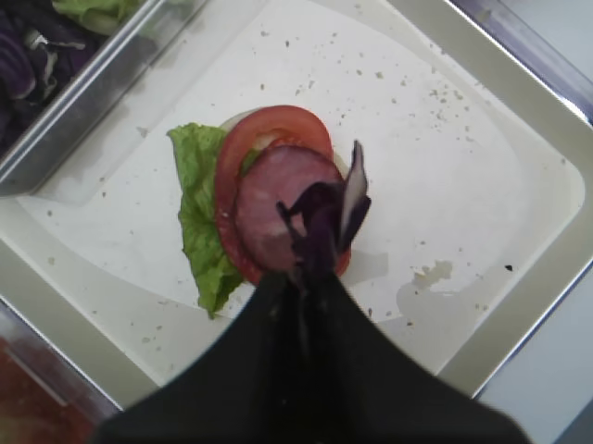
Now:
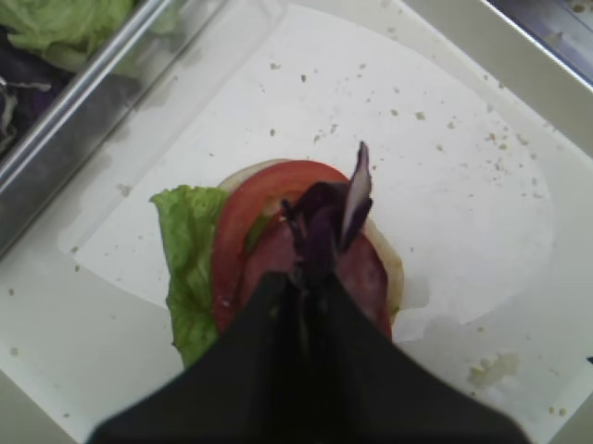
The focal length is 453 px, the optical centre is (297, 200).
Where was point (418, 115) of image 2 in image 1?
[377, 74]
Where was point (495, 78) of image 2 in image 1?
[438, 46]
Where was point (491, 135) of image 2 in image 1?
[434, 91]
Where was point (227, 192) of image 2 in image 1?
[226, 131]
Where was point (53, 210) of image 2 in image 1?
[84, 147]
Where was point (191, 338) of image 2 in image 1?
[197, 245]
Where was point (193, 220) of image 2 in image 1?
[199, 151]
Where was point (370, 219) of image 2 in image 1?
[338, 156]
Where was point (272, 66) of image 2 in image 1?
[262, 33]
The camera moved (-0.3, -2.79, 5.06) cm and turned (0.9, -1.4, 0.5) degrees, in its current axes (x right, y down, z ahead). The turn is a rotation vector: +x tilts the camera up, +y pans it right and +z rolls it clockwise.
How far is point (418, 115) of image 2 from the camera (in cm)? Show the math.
Same point in image 1: (377, 74)
Lens distortion: small
With the camera's turn undone = (377, 74) rotated by (-0.9, 1.4, -0.5) degrees = (387, 80)
Disparity in y = 80 - 115 = -35 px
Pixels from centre = 80 - 200 = -120 px
Depth = (focal length * move down - pixels from centre * move ahead) / disparity = (453 * (-2.79) - (-120) * 5.06) / (-35) = (-1263.87 - (-607.2)) / (-35) = -656.67 / (-35) = 18.8 cm
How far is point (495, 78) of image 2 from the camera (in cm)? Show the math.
Same point in image 1: (438, 46)
Lens distortion: small
With the camera's turn undone = (438, 46) rotated by (-0.9, 1.4, -0.5) degrees = (448, 51)
Disparity in x = 448 - 495 = -47 px
Pixels from centre = 448 - 297 = 151 px
Depth = (focal length * move right - pixels from centre * move ahead) / disparity = (453 * (-0.3) - 151 * 5.06) / (-47) = (-135.9 - 764.06) / (-47) = -899.96 / (-47) = 19.1 cm
